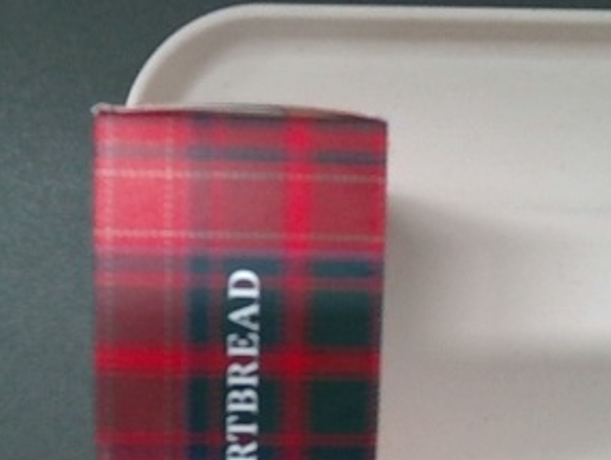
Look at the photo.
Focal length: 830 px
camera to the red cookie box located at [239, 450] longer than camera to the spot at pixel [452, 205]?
no
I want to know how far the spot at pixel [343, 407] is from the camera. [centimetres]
10.9 centimetres
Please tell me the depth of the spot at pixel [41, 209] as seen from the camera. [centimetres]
21.6 centimetres
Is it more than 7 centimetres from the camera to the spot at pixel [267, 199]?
yes
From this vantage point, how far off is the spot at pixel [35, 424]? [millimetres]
212 millimetres
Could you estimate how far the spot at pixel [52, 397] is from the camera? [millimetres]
213 millimetres
